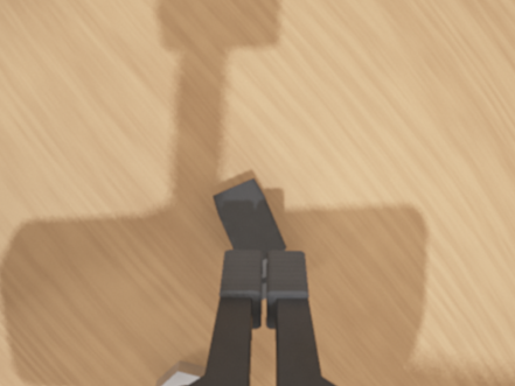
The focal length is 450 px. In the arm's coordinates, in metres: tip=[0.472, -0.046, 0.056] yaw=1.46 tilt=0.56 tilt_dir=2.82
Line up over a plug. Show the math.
Plug: pixel (249, 220)
Going straight down, the gripper lands at: (252, 253)
Offset right in the image ≈ -0.001 m
Offset up in the image ≈ 0.009 m
Image right, in the arm's axes = (cos(yaw), sin(yaw)) = (cos(1.46), sin(1.46)) = (0.111, 0.994)
Image up, in the arm's axes = (-sin(yaw), cos(yaw)) = (-0.994, 0.111)
Move = offset right × image right + offset up × image up = -0.001 × (0.111, 0.994) + 0.009 × (-0.994, 0.111) = (-0.009, 0.000) m
Target = tip + move = (0.472, -0.046) + (-0.009, 0.000) = (0.463, -0.046) m
Distance to move = √((-0.009)² + 0.000²) = 0.009 m
Lined up before moving (within 0.02 m)? 0.009 < 0.02, so yes
